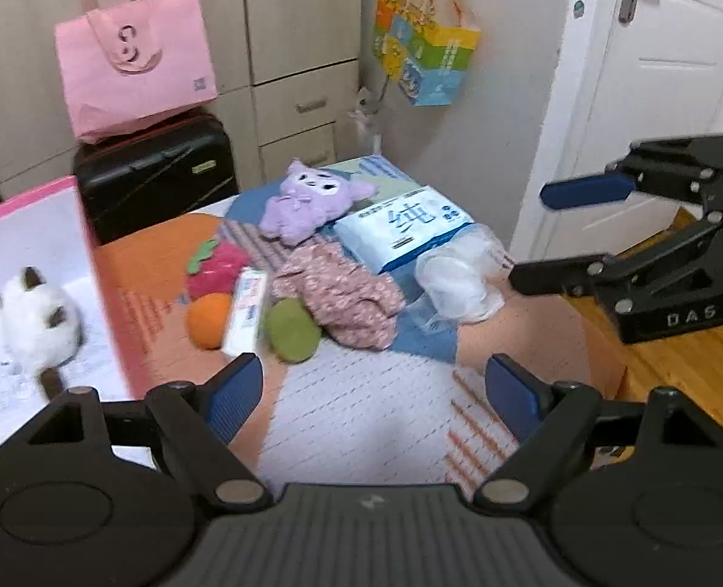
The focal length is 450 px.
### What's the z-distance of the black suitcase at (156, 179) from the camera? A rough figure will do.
0.81 m

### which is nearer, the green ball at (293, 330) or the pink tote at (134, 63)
the green ball

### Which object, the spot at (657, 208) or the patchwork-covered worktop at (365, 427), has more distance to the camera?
the spot at (657, 208)

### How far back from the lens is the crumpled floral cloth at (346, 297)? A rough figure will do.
0.32 m

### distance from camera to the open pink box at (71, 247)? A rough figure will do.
0.35 m

